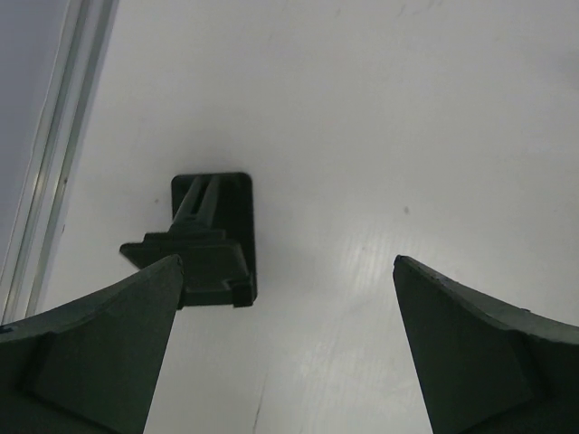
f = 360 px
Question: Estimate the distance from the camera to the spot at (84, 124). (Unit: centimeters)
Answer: 31.9 cm

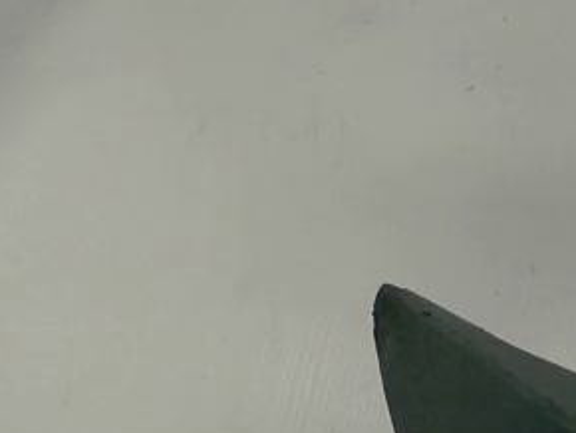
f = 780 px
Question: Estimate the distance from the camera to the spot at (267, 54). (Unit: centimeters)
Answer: 48.4 cm

